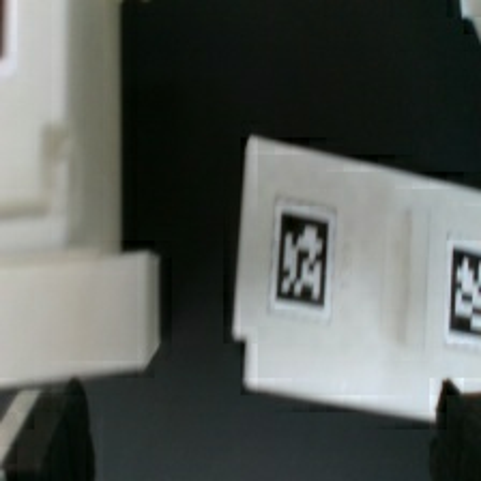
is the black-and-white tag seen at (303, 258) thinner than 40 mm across yes
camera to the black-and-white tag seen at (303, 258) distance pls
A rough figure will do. 138 mm
